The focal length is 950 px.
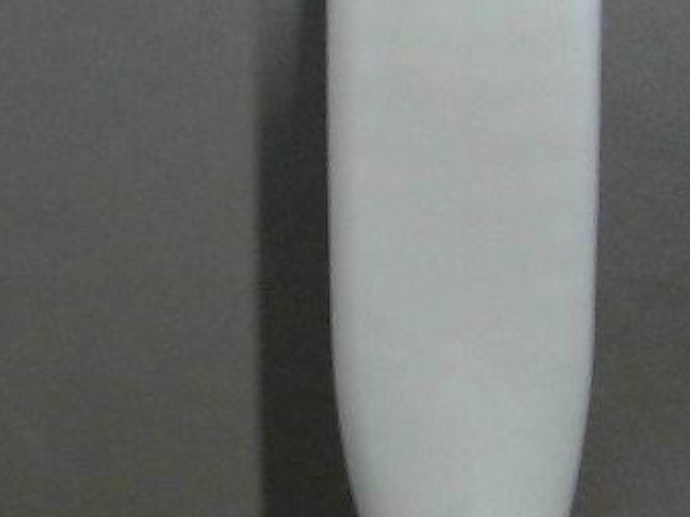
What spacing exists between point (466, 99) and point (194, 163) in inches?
4.53

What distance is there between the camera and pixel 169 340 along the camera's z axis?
213 millimetres

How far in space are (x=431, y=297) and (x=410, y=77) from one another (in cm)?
2.5

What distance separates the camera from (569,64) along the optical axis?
10.9cm

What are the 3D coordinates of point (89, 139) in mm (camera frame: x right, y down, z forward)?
(-57, -27, 214)

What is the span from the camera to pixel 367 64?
0.350 feet

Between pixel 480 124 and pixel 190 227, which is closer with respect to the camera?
pixel 480 124

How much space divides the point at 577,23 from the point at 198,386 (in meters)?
0.13

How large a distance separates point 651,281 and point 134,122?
0.12m

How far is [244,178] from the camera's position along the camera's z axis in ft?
0.69

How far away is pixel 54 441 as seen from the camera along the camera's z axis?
0.22 meters

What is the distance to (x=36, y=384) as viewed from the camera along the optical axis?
21.6cm

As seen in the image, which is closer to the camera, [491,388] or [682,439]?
[491,388]

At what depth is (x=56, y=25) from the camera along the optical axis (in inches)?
8.41

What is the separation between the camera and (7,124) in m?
0.21

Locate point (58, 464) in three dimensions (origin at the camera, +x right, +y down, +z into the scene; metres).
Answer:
(-0.064, 0.046, 0.216)

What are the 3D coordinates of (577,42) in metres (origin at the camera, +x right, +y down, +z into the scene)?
(0.027, -0.025, 0.109)

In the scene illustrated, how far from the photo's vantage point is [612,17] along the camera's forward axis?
0.20m

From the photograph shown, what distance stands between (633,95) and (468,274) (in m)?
0.11

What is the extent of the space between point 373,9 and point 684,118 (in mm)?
119

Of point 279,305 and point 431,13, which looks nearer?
point 431,13
